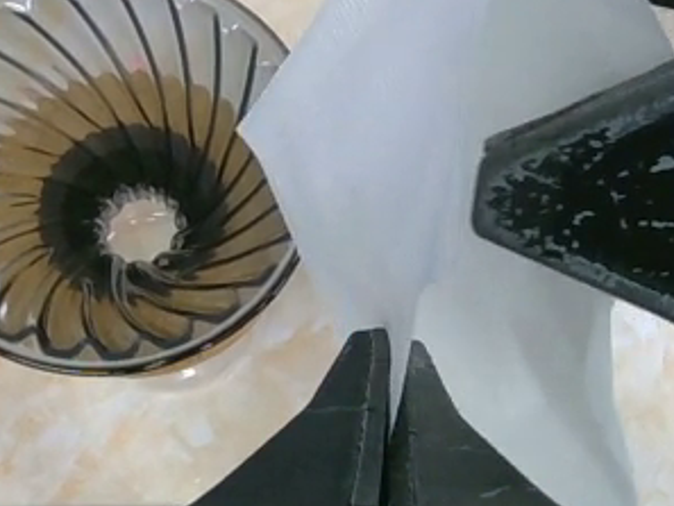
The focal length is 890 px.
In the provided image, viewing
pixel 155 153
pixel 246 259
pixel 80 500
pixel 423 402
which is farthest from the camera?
pixel 80 500

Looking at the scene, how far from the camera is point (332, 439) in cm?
9.8

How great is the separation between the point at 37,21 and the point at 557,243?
0.595 ft

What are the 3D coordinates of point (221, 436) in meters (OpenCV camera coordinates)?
(-0.052, 0.084, 0.410)

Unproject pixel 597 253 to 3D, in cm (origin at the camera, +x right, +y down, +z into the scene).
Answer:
(3.2, 0.0, 10.7)

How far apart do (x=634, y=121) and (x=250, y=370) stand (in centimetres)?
33.8

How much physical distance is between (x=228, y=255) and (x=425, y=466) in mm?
172

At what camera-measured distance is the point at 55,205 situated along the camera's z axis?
27.8 cm

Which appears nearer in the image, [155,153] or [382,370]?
[382,370]

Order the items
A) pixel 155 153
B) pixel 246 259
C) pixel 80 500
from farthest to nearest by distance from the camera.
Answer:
pixel 80 500 → pixel 155 153 → pixel 246 259

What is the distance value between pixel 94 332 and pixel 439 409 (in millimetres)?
151

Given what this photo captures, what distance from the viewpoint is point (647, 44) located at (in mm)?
129

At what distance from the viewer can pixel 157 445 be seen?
406mm

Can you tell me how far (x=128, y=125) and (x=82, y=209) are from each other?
0.102 feet

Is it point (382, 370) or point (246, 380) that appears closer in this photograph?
point (382, 370)

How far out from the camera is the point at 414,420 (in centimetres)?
10.4

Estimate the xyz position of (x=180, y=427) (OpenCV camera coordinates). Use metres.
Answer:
(-0.071, 0.080, 0.409)

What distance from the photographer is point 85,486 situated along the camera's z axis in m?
0.400

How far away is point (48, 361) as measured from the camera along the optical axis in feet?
0.701

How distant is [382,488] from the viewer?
0.088 meters

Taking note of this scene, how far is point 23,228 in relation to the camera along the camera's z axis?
265 mm

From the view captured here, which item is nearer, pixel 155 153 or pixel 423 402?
pixel 423 402

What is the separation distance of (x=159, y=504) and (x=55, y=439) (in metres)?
0.055
